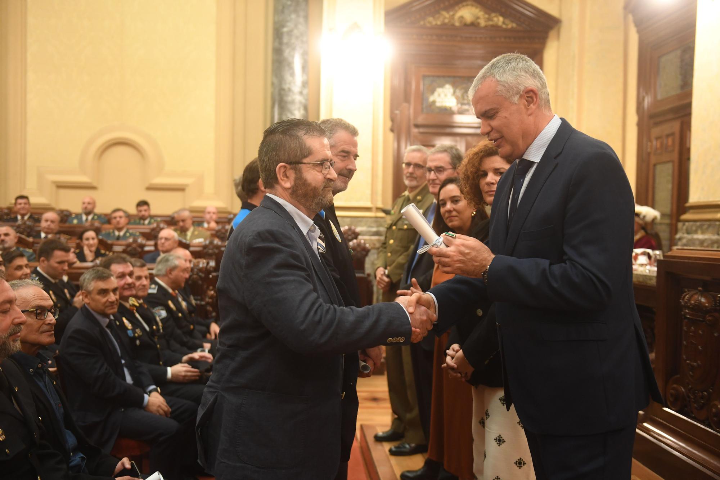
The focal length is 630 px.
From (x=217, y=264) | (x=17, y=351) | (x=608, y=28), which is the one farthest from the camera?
(x=608, y=28)

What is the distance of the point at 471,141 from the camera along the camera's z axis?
852 cm

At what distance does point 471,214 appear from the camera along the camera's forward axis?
2.89 m

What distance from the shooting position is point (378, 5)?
7570 mm

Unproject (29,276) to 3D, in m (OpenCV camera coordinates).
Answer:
(-2.26, 0.25, 4.34)

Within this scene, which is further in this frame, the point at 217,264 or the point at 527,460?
the point at 217,264

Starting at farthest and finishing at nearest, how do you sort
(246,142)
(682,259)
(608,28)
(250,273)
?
1. (246,142)
2. (608,28)
3. (682,259)
4. (250,273)

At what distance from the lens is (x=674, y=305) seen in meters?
3.03

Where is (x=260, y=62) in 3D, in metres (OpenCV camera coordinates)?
(-1.51, -2.69, 9.60)

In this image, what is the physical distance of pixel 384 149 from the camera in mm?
8609

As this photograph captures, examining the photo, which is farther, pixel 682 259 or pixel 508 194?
pixel 682 259

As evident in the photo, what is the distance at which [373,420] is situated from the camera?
14.5 ft

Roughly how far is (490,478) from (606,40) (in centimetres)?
718

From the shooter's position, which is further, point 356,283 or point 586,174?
point 356,283

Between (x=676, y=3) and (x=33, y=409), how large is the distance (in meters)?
7.31

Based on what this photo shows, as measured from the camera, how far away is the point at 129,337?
11.7 feet

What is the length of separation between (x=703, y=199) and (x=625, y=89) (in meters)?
3.81

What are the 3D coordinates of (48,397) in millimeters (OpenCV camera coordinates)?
(-1104, 558, 2250)

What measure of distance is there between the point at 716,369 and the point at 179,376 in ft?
9.16

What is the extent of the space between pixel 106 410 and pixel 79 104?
304 inches

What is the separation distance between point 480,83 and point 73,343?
230 cm

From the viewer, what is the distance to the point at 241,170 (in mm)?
9664

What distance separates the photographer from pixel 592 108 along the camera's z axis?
26.2ft
